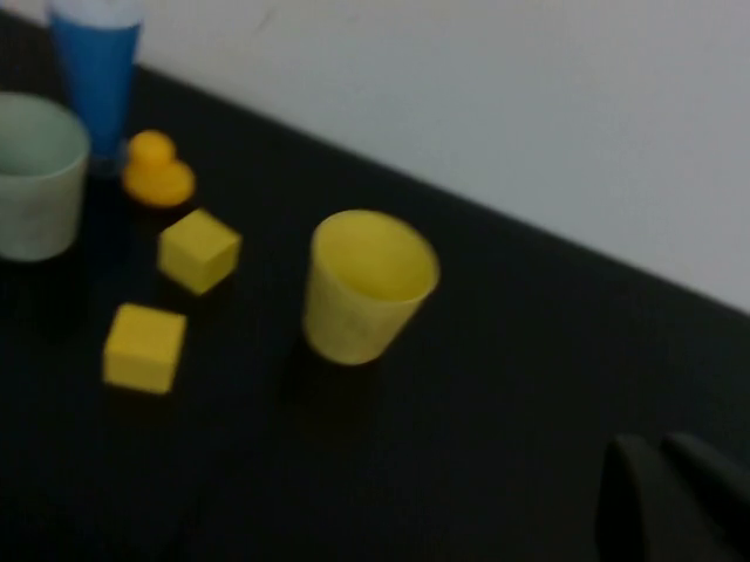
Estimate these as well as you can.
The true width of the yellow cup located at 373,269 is 7.5 cm.
